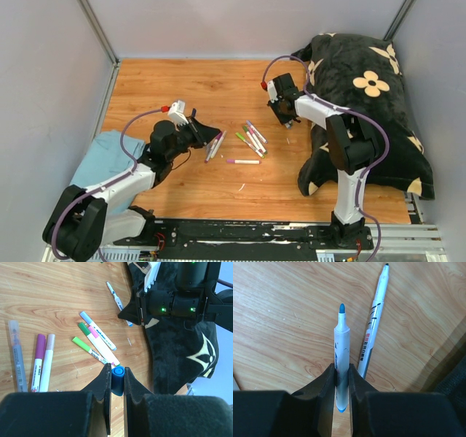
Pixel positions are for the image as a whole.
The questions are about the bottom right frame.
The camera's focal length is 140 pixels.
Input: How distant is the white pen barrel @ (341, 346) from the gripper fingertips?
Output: About 4.3 cm
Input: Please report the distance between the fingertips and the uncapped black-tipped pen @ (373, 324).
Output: About 5.4 cm
